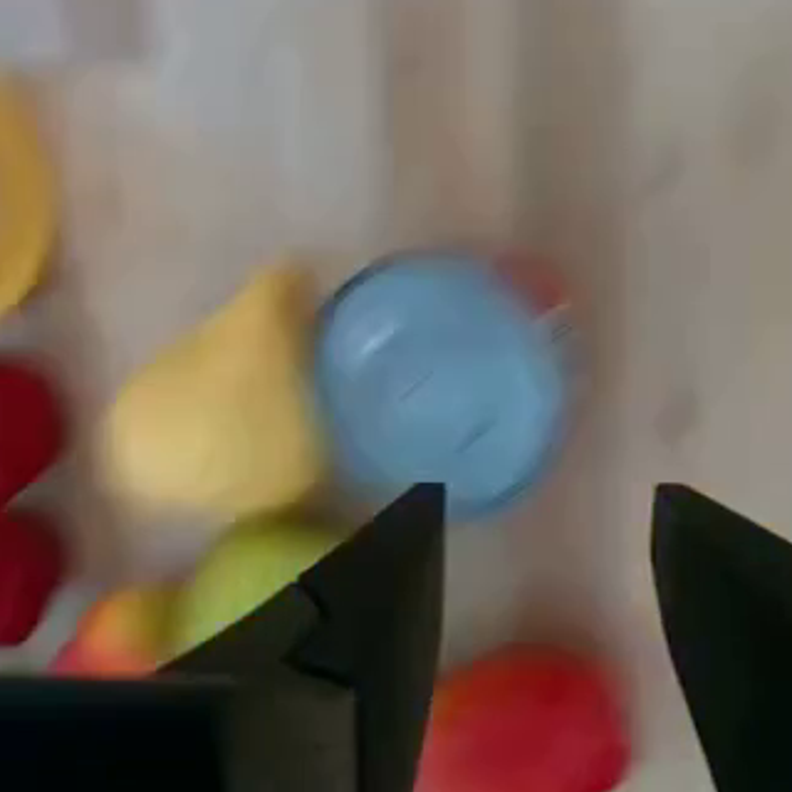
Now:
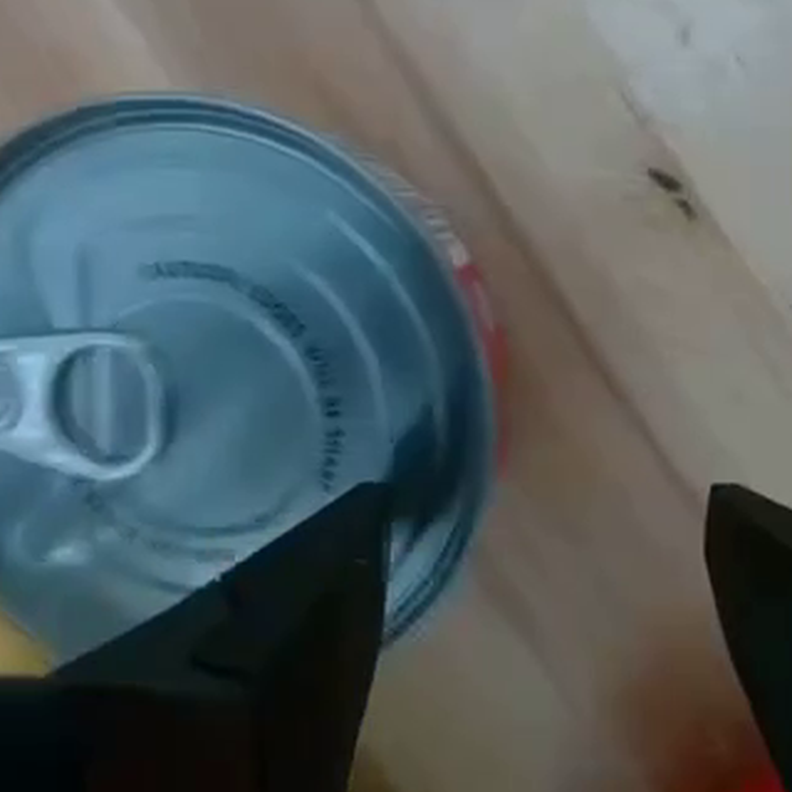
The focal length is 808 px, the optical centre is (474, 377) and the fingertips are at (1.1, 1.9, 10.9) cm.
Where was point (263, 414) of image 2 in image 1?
[445, 417]
